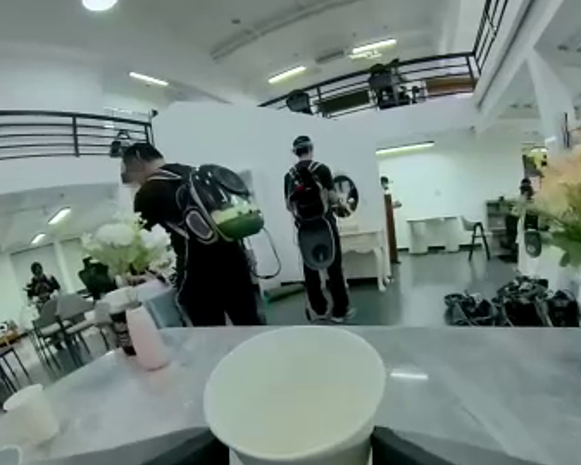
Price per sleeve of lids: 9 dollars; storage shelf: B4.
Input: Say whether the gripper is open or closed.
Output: Partly open, around a cup
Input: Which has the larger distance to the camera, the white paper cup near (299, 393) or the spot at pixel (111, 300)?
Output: The spot at pixel (111, 300).
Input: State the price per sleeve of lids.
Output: A sleeve of lids costs 9 dollars.
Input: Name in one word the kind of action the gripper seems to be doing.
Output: Grasping
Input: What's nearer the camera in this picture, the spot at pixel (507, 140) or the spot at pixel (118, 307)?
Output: The spot at pixel (118, 307).
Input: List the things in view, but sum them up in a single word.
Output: Furnishings
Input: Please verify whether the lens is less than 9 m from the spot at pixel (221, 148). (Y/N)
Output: Y.
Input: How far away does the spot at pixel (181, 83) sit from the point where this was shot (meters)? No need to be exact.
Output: Around 6.0 m.
